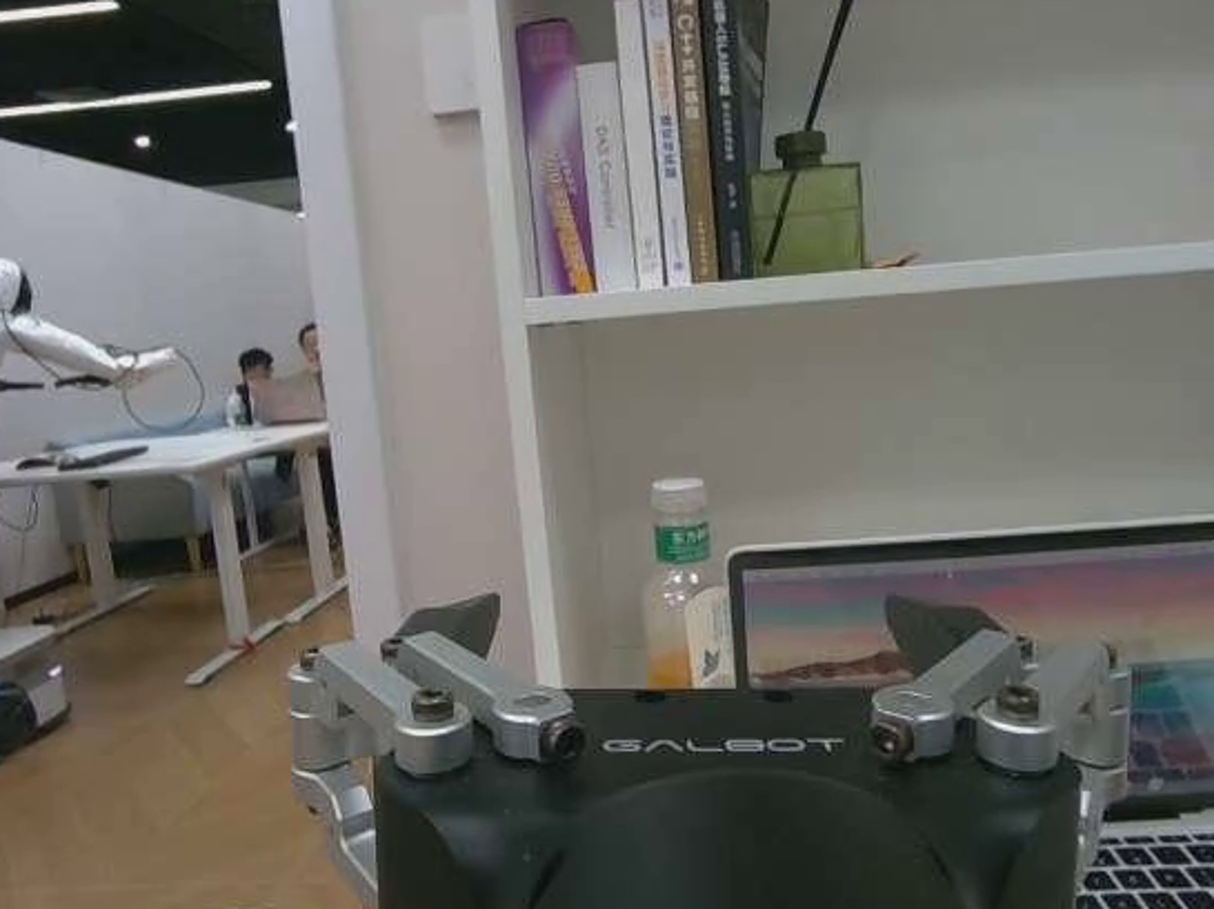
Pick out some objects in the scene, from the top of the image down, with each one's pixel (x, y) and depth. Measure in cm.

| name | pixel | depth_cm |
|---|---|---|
| purple book | [548, 56] | 64.3 |
| white book | [599, 90] | 64.1 |
| green glass bottle | [823, 223] | 69.8 |
| plastic bottle | [679, 505] | 63.4 |

